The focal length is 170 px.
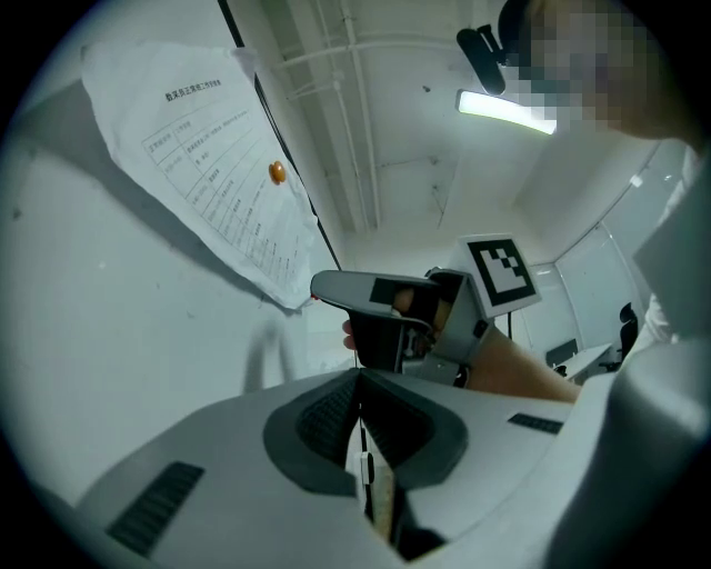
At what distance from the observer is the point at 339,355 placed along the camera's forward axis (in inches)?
15.69

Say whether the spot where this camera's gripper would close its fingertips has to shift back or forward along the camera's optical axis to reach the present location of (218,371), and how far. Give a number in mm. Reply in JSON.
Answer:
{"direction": "back", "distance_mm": 26}

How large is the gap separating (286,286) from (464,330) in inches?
7.36

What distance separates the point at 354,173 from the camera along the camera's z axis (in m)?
1.76

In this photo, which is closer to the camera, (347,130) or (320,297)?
(320,297)

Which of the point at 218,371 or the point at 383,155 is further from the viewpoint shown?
the point at 383,155

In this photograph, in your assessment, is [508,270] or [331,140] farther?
[331,140]

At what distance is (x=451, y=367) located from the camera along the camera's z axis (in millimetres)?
104

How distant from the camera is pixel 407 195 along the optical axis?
7.703 feet

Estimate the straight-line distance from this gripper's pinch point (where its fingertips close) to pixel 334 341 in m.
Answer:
0.29

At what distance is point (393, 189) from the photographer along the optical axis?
7.367ft

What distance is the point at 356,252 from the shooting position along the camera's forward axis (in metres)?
2.63

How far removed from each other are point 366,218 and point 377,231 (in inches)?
13.85

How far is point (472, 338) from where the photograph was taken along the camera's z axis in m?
0.10

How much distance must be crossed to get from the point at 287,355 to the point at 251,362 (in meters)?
0.06

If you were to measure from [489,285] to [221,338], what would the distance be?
190mm

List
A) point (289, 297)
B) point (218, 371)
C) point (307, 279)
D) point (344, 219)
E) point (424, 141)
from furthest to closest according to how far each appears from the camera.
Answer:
1. point (344, 219)
2. point (424, 141)
3. point (307, 279)
4. point (289, 297)
5. point (218, 371)

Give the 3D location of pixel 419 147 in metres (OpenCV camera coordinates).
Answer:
(0.781, -1.699, 1.652)

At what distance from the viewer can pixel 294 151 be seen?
41.08 inches

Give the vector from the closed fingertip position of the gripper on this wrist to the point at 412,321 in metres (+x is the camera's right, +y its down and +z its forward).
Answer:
(0.035, -0.025, 0.013)

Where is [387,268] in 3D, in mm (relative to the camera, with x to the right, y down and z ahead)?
(460, -242, 2433)

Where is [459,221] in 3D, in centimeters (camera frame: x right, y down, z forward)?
(175.0, -107.0, 248.0)

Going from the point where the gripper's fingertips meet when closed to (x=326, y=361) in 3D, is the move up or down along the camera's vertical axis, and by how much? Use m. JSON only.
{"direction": "down", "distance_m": 0.092}

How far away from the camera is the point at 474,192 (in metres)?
2.23

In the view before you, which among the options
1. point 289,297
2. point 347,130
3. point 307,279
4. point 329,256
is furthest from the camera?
point 347,130

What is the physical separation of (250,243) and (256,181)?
7.3 centimetres

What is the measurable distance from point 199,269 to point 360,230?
107.96 inches
